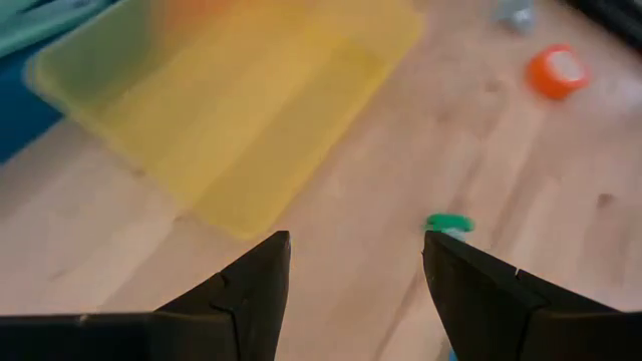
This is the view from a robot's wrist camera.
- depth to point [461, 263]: 7.9 centimeters
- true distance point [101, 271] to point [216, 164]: 11.3 centimeters
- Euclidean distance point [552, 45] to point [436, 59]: 18.4 centimeters
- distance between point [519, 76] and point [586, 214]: 17.4 centimeters
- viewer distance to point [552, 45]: 42.2 centimeters
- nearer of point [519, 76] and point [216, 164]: point [216, 164]
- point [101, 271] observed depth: 23.1 centimeters
